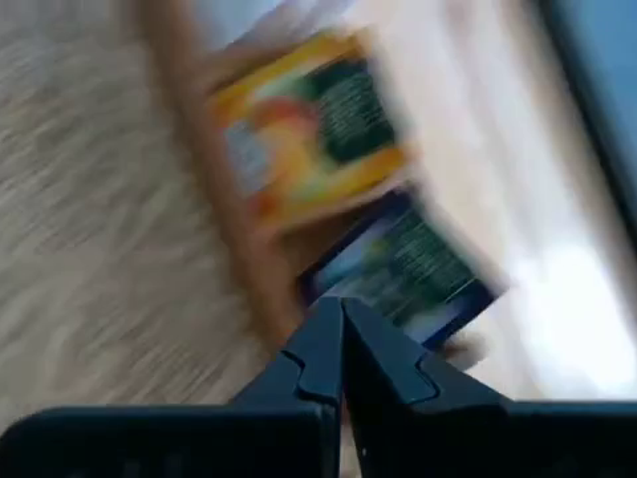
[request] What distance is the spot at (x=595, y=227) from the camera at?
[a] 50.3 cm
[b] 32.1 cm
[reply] [b]
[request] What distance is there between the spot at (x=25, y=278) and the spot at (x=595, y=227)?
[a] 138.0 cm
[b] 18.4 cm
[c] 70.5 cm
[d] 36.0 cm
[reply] [d]
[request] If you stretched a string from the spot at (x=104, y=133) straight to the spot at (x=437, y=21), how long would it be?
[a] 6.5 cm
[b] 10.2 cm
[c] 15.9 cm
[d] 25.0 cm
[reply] [d]
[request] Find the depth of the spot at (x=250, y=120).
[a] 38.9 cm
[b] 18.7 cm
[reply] [b]
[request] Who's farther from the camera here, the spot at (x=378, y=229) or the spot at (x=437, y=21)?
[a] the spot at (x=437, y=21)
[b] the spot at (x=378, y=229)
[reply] [a]
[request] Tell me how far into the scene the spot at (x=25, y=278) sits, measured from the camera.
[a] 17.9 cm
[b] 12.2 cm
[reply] [a]
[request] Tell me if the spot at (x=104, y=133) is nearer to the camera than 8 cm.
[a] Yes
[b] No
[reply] [b]
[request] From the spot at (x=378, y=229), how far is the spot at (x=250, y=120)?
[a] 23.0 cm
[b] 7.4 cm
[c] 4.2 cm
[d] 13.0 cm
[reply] [b]
